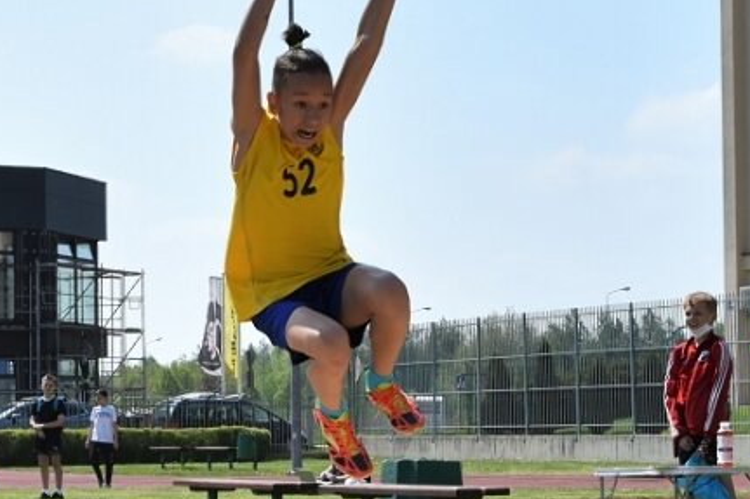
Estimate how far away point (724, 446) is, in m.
12.078
